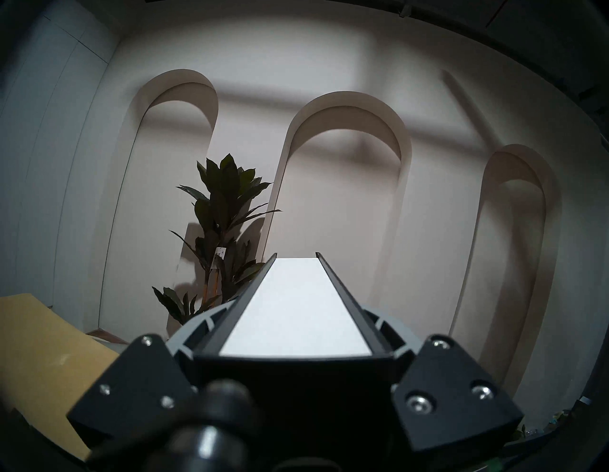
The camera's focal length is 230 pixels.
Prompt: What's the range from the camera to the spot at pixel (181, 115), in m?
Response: 1.689 meters or so.

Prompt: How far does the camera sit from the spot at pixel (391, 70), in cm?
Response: Its depth is about 139.1 centimeters.

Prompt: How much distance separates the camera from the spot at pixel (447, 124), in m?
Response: About 1.355 meters.

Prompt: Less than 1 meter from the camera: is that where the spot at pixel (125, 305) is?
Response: no

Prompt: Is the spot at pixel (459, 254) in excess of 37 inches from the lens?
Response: yes

